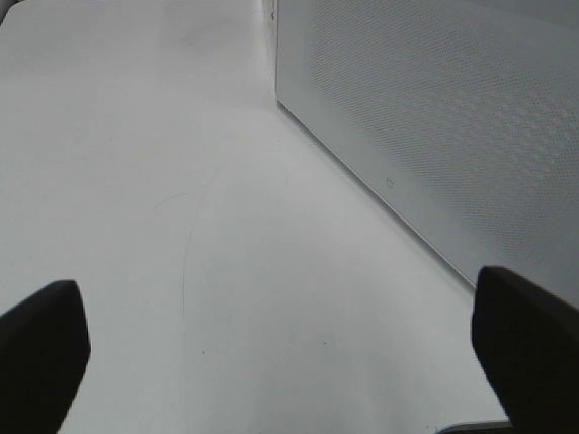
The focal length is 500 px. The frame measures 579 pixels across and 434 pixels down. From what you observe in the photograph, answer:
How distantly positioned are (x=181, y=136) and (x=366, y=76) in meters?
0.198

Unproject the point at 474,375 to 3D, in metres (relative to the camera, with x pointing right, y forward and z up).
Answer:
(0.124, 0.345, -0.106)

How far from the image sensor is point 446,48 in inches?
11.96

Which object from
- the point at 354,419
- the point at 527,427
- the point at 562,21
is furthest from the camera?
the point at 354,419

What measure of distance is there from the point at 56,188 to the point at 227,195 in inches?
5.99

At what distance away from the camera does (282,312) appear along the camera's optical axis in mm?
371

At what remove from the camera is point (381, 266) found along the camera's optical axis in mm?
395

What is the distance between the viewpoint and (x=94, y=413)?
1.072 feet

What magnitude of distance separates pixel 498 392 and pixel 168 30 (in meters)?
0.582

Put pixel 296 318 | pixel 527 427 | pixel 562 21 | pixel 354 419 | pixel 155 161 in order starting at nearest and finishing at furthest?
pixel 527 427 < pixel 562 21 < pixel 354 419 < pixel 296 318 < pixel 155 161

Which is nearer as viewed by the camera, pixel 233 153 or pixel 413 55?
pixel 413 55

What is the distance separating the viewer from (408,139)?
0.370m

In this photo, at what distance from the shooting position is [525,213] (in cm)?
31.0

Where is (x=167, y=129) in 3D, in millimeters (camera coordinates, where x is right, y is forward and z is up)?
(-121, 489, 86)

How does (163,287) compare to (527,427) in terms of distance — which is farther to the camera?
(163,287)

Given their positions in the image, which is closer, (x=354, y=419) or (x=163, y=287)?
(x=354, y=419)

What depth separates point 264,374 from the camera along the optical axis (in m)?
0.343

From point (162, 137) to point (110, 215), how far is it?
0.332 feet

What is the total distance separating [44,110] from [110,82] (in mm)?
74

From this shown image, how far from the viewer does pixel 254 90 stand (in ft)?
1.730

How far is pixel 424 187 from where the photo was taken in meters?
0.382

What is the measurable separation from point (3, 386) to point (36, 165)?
16.56 inches

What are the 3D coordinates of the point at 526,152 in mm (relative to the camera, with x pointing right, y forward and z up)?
(136, 289, 37)
